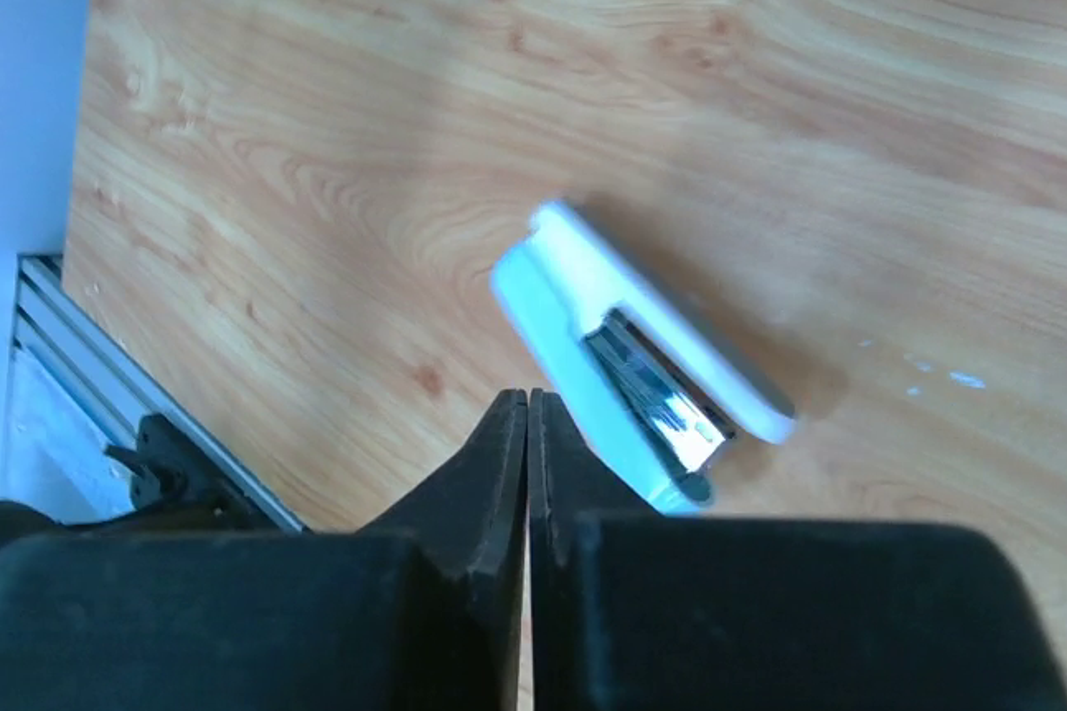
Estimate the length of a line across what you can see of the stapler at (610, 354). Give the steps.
Real size ≈ 9.3 cm
Edges: (502, 259), (722, 453)
Apparent size = √((722 − 502)² + (453 − 259)²) = 293 px
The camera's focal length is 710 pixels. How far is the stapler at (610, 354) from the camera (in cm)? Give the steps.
Distance = focal length × real size / apparent size = 710 × 9.3 / 293 = 22.5 cm
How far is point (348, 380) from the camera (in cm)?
33.7
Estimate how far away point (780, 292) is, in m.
0.217
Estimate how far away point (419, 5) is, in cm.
28.8
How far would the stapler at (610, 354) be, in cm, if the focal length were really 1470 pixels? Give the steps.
Distance = focal length × real size / apparent size = 1470 × 9.3 / 293 = 46.7 cm
